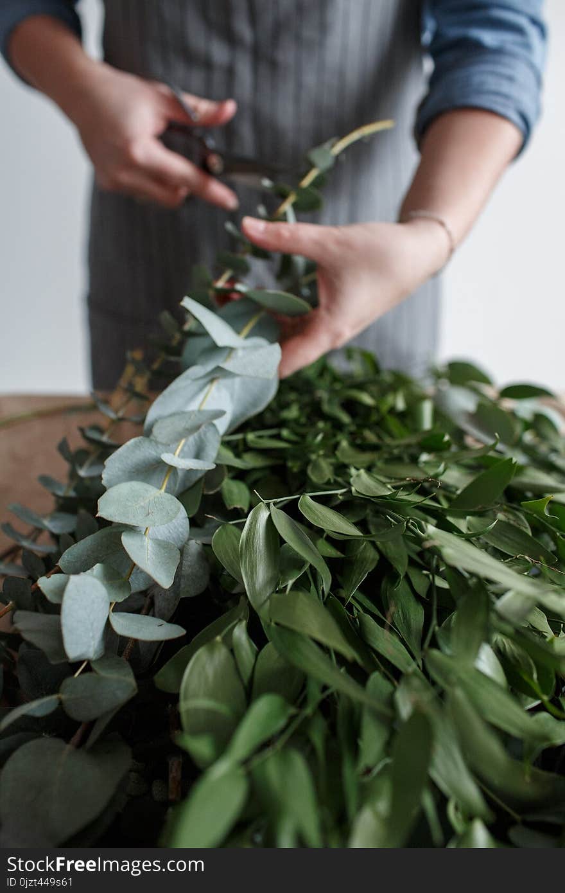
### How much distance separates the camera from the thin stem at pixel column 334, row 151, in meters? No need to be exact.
About 0.74 meters.

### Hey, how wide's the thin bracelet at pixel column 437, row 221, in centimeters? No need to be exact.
About 5 centimeters.

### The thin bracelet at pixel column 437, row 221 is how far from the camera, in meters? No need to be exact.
About 0.73 meters.

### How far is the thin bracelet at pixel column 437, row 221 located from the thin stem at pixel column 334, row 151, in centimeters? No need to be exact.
About 11 centimeters.

